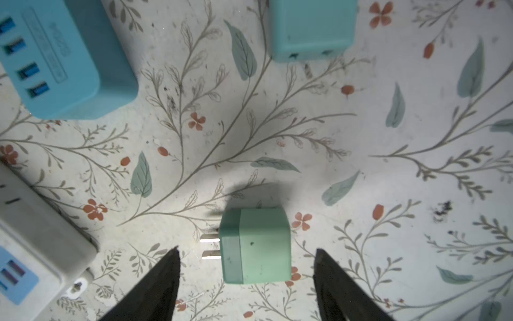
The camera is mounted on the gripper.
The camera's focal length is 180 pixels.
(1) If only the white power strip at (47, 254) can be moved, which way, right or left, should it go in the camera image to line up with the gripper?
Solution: right
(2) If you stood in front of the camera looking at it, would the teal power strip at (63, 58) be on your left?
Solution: no
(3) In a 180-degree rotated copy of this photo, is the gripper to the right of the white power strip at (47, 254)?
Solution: no
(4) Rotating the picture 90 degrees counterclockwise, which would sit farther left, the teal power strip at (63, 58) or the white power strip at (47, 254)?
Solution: the teal power strip
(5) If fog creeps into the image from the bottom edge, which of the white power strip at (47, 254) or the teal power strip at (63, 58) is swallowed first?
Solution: the white power strip
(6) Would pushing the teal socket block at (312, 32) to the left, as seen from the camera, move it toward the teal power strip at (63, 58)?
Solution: yes
